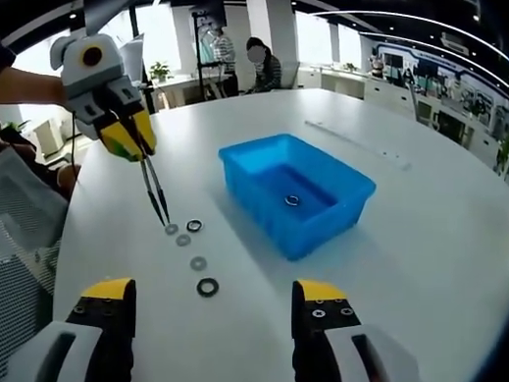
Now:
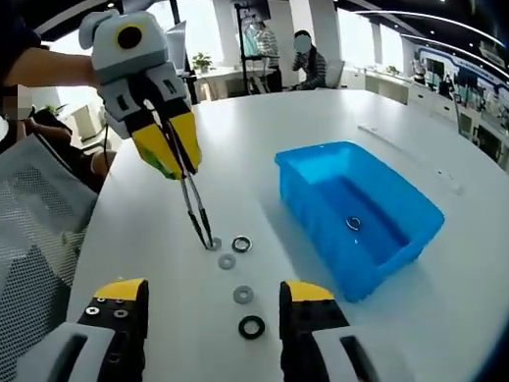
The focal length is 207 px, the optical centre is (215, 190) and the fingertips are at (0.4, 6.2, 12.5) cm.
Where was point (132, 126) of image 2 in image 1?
[100, 126]
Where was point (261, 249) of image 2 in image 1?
[211, 228]
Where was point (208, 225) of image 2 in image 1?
[165, 206]
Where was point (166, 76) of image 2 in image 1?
[124, 86]
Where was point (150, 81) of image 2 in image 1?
[111, 90]
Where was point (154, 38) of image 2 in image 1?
[112, 56]
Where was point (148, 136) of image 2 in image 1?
[113, 130]
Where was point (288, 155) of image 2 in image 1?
[230, 150]
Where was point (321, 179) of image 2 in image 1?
[262, 168]
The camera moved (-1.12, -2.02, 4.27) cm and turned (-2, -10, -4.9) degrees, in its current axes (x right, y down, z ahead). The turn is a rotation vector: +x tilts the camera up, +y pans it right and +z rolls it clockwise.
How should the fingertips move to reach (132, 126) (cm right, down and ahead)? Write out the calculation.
Same point in image 1: (100, 126)
Lens distortion: too large to triangulate
Estimated depth ≈ 14.9 cm
Right of the camera ≈ -6.5 cm
Down from the camera ≈ -5.1 cm
From the fingertips = (right, down, depth) − fingertips = (-6.5, -5.1, 14.9) − (0.4, 6.2, 12.5) = (-6.9, -11.3, 2.4) cm
Would the fingertips close on that exact spot? no
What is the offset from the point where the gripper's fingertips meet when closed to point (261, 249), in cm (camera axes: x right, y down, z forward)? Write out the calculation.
Same point in image 1: (211, 228)
Lens distortion: too large to triangulate
Estimated depth ≈ 18.6 cm
Right of the camera ≈ 4.3 cm
Down from the camera ≈ 5.6 cm
From the fingertips = (right, down, depth) − fingertips = (4.3, 5.6, 18.6) − (0.4, 6.2, 12.5) = (3.9, -0.6, 6.1) cm
Would the fingertips close on that exact spot? no
